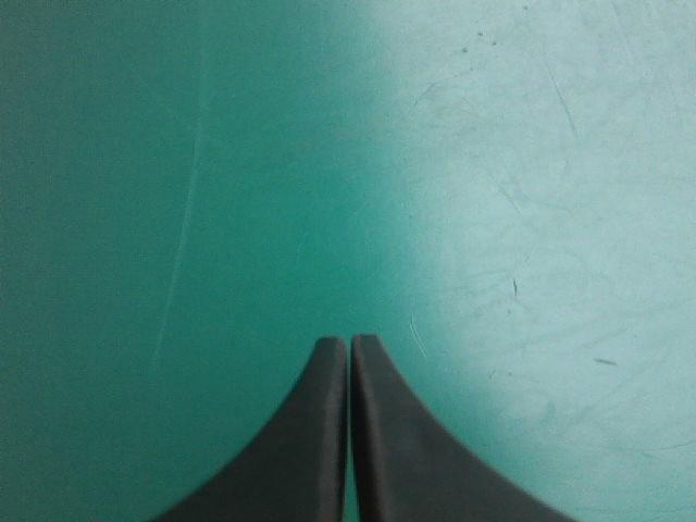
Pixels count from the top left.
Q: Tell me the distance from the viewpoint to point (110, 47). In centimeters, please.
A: 34.4 centimeters
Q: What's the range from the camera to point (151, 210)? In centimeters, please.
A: 30.5 centimeters
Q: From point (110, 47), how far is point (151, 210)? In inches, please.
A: 4.7 inches
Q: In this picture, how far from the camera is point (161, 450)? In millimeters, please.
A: 267 millimeters
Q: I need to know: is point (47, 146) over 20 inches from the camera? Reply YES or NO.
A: NO
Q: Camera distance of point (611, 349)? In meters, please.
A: 0.246 meters
